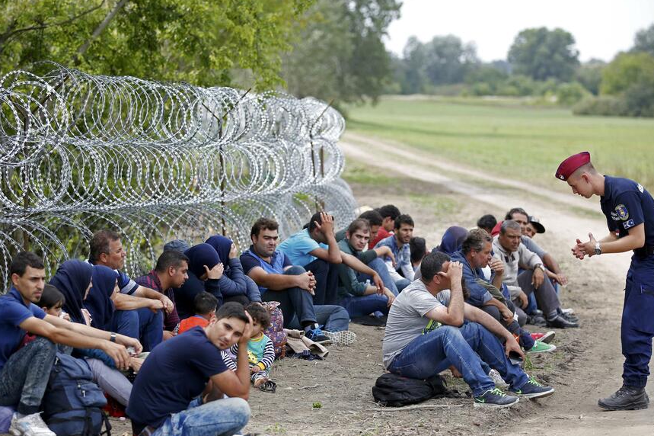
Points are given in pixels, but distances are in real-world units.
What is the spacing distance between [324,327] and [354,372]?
7.36ft

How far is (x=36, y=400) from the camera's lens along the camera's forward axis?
11921 millimetres

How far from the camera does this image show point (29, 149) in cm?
1984

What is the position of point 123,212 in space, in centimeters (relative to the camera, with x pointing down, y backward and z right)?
(-7, -2128, -241)

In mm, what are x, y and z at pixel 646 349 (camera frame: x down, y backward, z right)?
(1089, -14920, 2651)

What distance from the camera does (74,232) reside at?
2377 cm

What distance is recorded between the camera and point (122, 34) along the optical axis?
87.9 feet

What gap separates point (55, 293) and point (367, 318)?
920 centimetres

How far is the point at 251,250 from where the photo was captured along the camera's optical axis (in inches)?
762

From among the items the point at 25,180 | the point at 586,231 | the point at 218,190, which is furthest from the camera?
the point at 586,231

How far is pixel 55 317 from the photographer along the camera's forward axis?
12.6 m

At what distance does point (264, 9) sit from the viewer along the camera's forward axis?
138ft

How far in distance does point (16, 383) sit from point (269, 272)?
276 inches

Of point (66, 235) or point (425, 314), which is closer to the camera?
point (425, 314)

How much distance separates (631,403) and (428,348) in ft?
5.70

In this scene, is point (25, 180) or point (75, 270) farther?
point (25, 180)

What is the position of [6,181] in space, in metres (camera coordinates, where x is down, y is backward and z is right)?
(-0.38, -18.65, -3.33)

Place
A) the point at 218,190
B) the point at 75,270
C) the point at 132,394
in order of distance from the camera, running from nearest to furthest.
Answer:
the point at 132,394 < the point at 75,270 < the point at 218,190

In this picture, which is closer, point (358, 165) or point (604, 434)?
point (604, 434)

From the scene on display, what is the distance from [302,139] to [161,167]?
25.1 feet

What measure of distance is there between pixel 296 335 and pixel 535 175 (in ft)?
157

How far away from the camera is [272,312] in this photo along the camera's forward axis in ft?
56.8

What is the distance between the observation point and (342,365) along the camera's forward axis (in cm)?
1787
